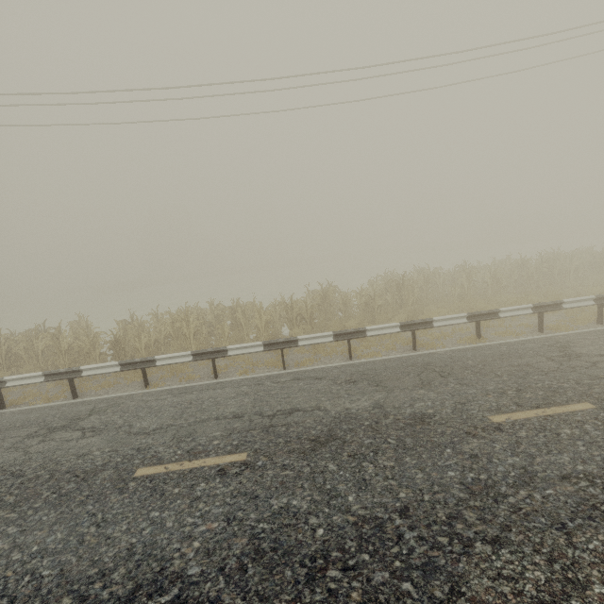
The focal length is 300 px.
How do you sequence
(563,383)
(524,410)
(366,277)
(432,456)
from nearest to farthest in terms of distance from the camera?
(432,456)
(524,410)
(563,383)
(366,277)

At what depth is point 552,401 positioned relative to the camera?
5.34 m

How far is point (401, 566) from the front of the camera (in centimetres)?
300

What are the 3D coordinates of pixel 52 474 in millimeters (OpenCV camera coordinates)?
(-4152, 2865, 5023)

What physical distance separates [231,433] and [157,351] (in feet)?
23.1

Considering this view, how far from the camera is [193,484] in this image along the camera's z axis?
4.40 metres

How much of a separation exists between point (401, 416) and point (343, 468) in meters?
1.66

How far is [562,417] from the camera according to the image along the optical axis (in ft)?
16.0

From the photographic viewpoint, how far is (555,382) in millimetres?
5965

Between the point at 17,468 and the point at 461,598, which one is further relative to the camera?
the point at 17,468

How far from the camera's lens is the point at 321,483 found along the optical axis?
4.13 m

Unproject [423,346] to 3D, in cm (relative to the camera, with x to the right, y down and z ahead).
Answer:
(379, 140, 943)

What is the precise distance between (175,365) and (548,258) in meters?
18.2

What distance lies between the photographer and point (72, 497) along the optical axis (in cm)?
443

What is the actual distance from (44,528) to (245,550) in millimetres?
2825

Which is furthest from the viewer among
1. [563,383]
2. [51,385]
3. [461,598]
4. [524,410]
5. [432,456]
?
[51,385]

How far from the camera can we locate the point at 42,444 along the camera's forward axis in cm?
599

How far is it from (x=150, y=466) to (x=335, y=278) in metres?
34.0

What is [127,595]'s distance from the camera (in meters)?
3.03

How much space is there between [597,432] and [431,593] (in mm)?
3678

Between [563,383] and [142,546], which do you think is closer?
[142,546]
